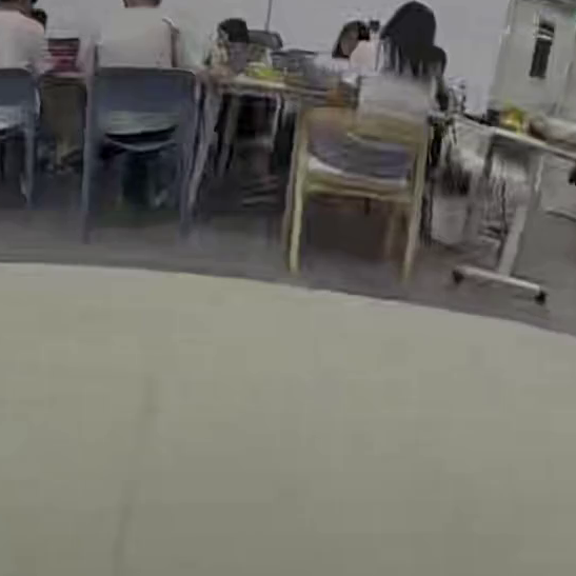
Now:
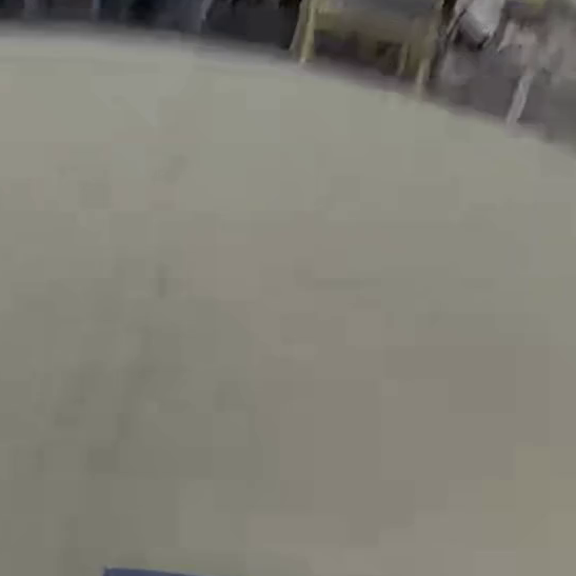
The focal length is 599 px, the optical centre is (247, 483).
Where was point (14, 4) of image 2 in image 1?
[12, 181]
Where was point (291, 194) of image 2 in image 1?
[244, 532]
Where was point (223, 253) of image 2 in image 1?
out of view
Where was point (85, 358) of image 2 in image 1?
out of view
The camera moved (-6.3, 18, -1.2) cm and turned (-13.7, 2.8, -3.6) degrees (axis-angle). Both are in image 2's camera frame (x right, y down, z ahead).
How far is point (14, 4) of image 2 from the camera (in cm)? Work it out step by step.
Match in image 1: (12, 181)
Lens distortion: too large to triangulate
Depth ≈ 258.7 cm
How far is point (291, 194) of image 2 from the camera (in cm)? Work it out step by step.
Match in image 1: (244, 532)
Lens distortion: too large to triangulate
Depth ≈ 49.1 cm
